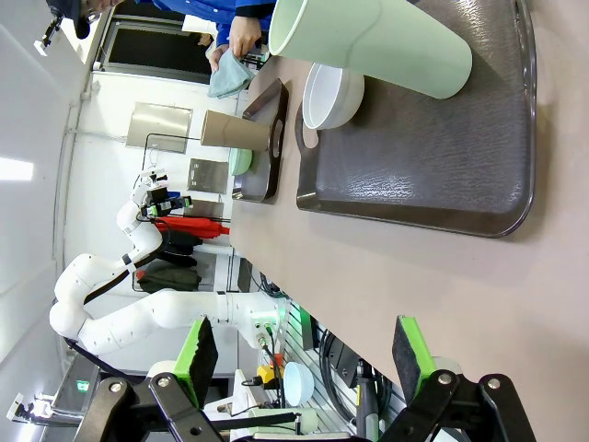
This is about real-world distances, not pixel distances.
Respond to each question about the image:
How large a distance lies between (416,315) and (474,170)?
0.465 feet

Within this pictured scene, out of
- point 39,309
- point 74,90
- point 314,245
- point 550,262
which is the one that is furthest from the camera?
point 74,90

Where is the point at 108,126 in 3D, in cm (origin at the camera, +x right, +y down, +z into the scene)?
(-245.1, -132.2, 368.3)

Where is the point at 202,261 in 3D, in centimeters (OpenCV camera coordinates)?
(-127.4, 43.3, 431.9)

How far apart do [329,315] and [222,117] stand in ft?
1.644

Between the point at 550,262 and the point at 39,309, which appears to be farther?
the point at 39,309

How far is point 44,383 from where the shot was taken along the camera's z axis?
2773mm

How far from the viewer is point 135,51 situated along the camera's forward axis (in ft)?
12.387

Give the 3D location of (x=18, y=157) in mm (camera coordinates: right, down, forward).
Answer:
(-2526, -654, 2207)

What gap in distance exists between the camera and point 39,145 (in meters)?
2.597

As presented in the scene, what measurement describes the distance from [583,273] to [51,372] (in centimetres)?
465.9

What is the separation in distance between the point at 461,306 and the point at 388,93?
9.59 inches

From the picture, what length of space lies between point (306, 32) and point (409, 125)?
0.168 m

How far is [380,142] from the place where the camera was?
0.363 meters

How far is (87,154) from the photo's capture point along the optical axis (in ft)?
11.839

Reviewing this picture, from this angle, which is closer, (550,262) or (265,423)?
(550,262)

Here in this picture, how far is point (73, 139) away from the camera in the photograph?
11.296 feet

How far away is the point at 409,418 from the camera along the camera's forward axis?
78mm

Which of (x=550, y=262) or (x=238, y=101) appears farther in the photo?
(x=238, y=101)

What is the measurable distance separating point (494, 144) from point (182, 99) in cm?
448.4

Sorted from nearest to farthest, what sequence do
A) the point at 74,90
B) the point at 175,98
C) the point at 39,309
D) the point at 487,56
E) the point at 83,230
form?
the point at 487,56 < the point at 39,309 < the point at 74,90 < the point at 83,230 < the point at 175,98

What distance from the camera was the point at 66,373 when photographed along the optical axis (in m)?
3.231

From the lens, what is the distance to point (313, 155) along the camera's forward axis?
51.8 centimetres
